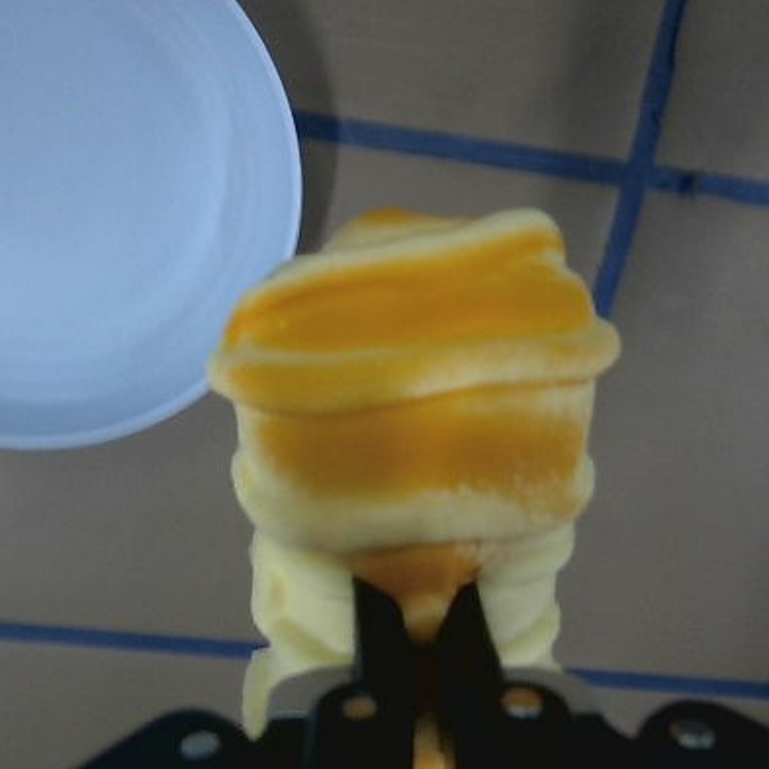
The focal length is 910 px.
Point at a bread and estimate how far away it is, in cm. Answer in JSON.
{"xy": [409, 368], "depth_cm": 13.4}
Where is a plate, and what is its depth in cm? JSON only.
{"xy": [10, 151], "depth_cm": 32.9}
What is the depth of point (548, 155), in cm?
35.0
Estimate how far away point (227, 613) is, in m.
0.408
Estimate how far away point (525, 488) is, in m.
0.140
